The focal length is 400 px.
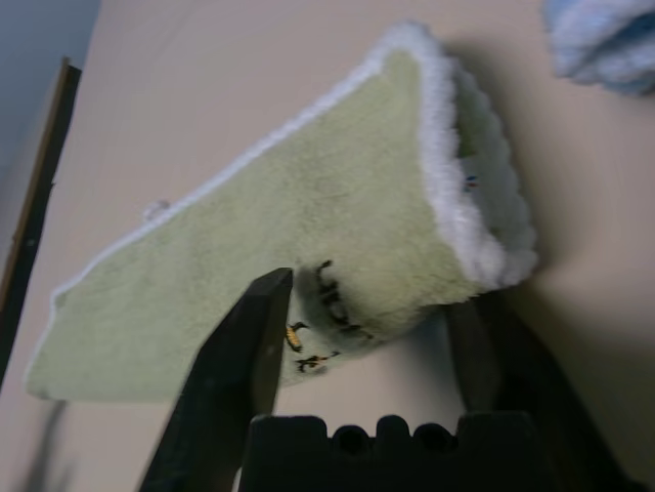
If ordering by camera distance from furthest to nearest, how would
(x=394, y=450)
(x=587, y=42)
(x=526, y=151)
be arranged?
(x=526, y=151) > (x=587, y=42) > (x=394, y=450)

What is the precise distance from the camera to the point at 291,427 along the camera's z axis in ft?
0.21

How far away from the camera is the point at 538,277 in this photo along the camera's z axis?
107mm

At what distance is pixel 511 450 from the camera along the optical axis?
5.9 cm

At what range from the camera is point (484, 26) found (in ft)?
0.46

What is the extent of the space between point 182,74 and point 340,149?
277 mm

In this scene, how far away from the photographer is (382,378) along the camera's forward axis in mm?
131

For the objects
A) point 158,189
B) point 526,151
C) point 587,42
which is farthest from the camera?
point 158,189

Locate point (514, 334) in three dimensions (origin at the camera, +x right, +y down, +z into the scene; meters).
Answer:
(0.041, 0.019, 0.086)

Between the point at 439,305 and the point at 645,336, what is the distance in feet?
0.15

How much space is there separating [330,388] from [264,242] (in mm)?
65

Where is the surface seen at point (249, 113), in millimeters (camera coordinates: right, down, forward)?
(-45, -81, 247)

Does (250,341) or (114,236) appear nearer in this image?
(250,341)

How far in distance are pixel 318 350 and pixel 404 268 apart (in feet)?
0.16

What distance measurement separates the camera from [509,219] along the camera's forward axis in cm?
10.5

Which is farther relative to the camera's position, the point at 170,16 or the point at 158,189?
the point at 170,16

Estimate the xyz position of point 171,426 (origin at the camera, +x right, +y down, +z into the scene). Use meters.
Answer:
(-0.026, 0.032, 0.070)

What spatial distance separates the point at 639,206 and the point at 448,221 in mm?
45

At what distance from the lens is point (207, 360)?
8.3 cm

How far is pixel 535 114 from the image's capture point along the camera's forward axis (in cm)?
11.8

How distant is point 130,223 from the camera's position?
35.5 centimetres

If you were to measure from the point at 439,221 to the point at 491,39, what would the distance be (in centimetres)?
8.1
